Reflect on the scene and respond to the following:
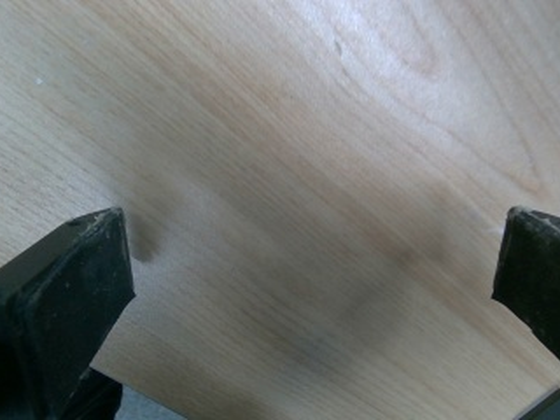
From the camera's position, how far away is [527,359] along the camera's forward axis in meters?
0.12

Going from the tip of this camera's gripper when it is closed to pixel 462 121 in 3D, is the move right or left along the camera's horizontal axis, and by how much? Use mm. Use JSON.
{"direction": "right", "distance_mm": 35}

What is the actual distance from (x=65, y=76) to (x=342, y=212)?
0.241ft

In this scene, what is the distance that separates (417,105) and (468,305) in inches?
2.41

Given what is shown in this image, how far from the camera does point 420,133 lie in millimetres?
97

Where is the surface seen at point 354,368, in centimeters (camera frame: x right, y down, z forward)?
(2.3, 4.8, 11.5)

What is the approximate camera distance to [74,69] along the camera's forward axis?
8.7cm

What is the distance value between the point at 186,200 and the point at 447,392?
0.332 feet

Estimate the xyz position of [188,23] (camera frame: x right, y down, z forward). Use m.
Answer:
(-0.021, -0.042, 0.086)

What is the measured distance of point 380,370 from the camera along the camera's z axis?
0.12m

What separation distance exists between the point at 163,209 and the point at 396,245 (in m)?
0.06

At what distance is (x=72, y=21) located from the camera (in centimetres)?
8.4

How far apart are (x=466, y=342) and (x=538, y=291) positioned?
0.157 ft

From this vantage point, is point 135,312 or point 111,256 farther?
point 135,312

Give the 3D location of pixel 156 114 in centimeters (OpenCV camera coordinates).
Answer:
(-2.9, -2.3, 9.1)

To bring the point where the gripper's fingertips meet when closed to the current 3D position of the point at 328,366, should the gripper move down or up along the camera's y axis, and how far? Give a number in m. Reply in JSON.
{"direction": "down", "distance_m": 0.041}

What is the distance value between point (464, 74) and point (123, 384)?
0.13m

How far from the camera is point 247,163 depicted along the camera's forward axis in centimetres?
9.6

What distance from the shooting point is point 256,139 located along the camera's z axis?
0.09 m

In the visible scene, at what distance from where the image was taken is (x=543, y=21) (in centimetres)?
9.1

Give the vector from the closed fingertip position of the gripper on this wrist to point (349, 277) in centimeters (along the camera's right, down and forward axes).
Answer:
(0.7, 1.2, -0.6)

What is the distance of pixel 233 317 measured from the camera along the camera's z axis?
10.7 cm

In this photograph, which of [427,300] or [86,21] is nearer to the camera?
[86,21]

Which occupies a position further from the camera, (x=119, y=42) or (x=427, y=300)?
(x=427, y=300)

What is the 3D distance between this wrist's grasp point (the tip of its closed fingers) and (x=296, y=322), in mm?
27
